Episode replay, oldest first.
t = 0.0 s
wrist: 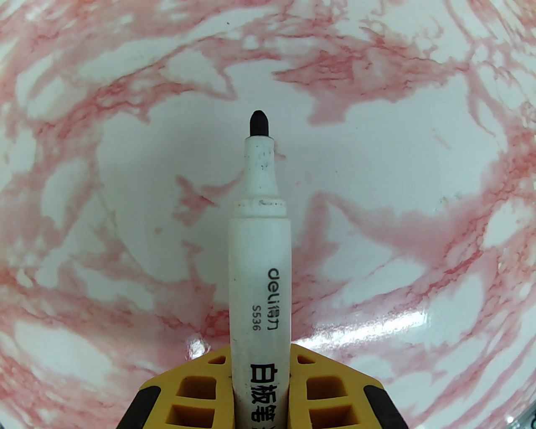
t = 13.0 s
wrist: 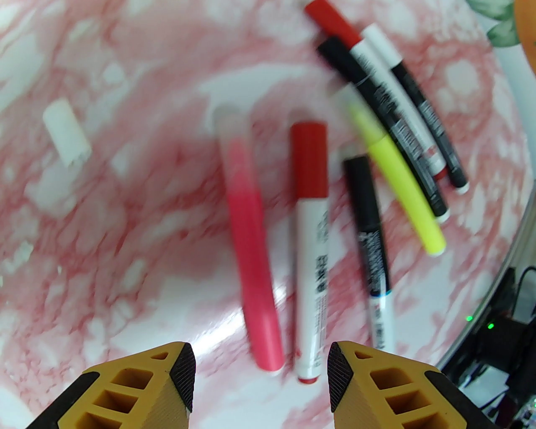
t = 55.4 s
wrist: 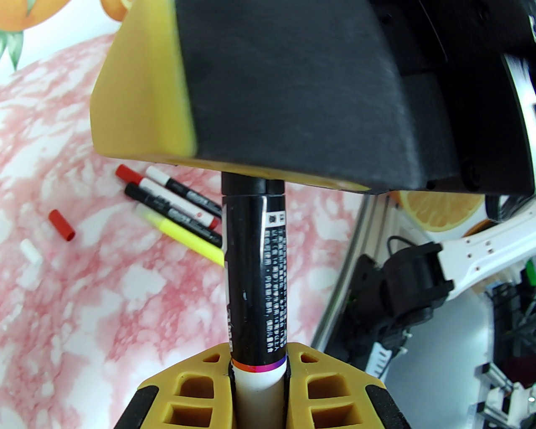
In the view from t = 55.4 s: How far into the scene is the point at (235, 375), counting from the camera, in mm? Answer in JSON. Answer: {"answer_mm": 69}
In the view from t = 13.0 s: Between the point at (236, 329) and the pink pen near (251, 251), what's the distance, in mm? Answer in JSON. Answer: {"answer_mm": 45}
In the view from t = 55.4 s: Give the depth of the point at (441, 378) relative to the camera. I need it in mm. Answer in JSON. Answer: {"answer_mm": 367}
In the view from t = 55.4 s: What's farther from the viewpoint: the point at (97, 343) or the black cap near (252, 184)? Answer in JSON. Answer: {"answer": "point at (97, 343)"}
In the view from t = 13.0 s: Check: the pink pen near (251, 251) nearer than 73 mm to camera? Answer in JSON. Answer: {"answer": false}
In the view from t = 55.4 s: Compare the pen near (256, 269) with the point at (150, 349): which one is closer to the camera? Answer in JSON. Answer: {"answer": "pen near (256, 269)"}
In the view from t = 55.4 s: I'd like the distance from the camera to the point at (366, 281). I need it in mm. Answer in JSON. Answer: {"answer_mm": 398}
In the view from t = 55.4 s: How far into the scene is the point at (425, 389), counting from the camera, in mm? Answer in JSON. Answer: {"answer_mm": 340}
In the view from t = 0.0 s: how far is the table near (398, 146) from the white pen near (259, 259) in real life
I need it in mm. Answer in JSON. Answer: {"answer_mm": 95}
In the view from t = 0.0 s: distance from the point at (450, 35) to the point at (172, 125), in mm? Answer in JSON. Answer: {"answer_mm": 171}
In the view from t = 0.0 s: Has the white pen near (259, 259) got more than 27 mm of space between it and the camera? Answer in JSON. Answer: {"answer": true}
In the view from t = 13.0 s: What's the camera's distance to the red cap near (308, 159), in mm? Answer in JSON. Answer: {"answer_mm": 132}
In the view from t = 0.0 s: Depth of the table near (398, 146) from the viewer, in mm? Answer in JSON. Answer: {"answer_mm": 116}
